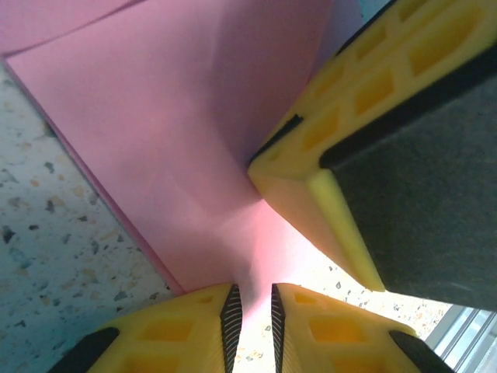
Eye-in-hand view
> how much left or right till im lined up with the pink sheet seen at 161,95
(Unit: cm)
left 2.2 cm
> please estimate depth for the pink sheet seen at 161,95
(Unit: cm)
7.0 cm
> Looking at this wrist-camera photo, should the end effector go up or down to be pointed right at the pink sheet seen at 161,95?
up
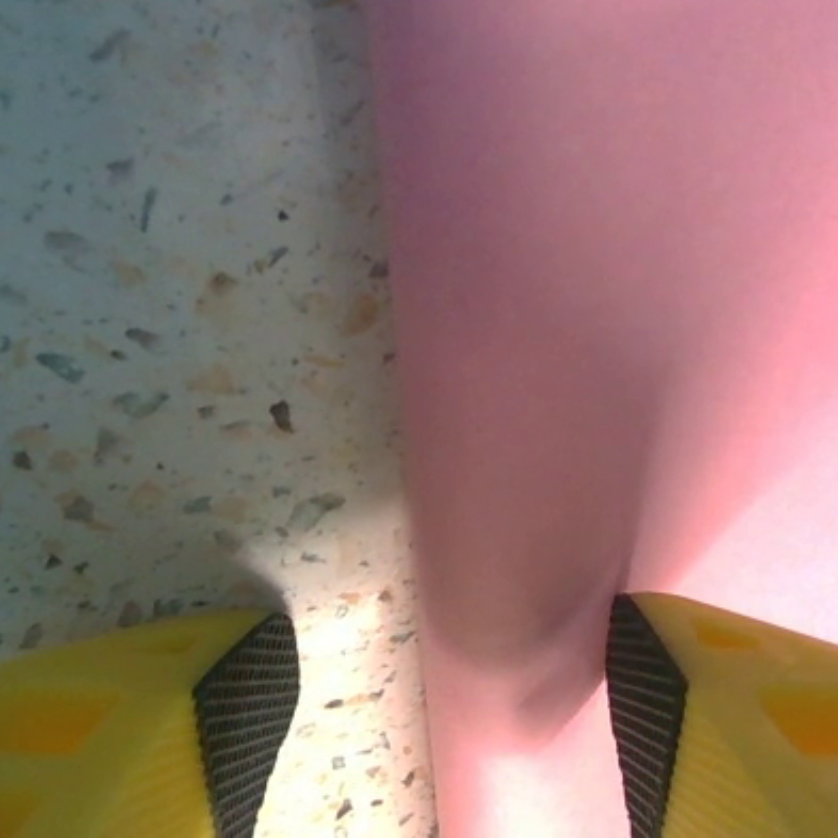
> how much left or right till im lined up with the pink sheet seen at 728,79
(Unit: cm)
right 2.7 cm
> please estimate depth for the pink sheet seen at 728,79
(Unit: cm)
7.8 cm
> Looking at this wrist-camera photo, should the end effector go up or down to be pointed right at the pink sheet seen at 728,79?
up
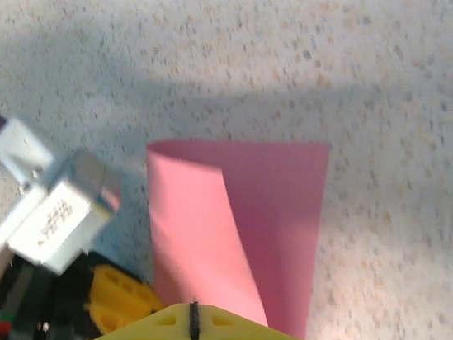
> how much left or right till im lined up with the pink paper seen at 235,205
(Unit: cm)
right 2.3 cm
> please estimate depth for the pink paper seen at 235,205
(Unit: cm)
18.0 cm
